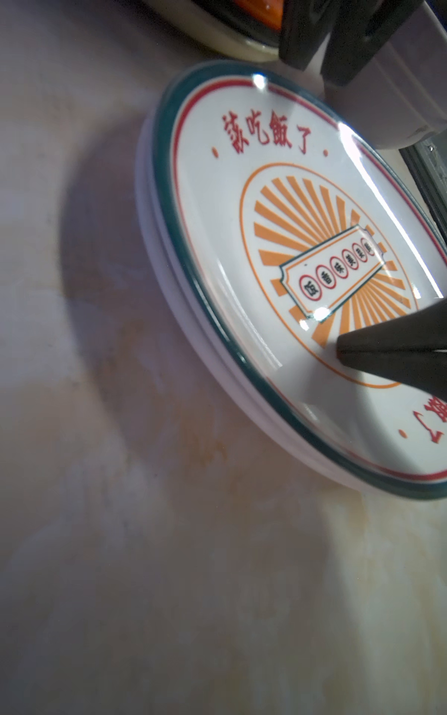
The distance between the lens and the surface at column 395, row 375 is 67 mm.
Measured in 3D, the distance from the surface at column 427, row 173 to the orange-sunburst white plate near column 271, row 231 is 334 mm.
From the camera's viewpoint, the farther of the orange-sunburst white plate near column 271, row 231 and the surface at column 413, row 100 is the surface at column 413, row 100.
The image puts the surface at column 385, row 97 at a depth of 167 mm.
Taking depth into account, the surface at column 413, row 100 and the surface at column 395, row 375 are 210 mm apart.
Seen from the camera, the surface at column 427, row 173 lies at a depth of 296 mm.
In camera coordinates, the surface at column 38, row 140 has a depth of 76 mm.
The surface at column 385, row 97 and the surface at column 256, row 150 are 137 mm apart.
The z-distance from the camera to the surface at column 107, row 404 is 63 mm.
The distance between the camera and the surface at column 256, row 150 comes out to 108 mm.
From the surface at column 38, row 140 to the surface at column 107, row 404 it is 82 mm.
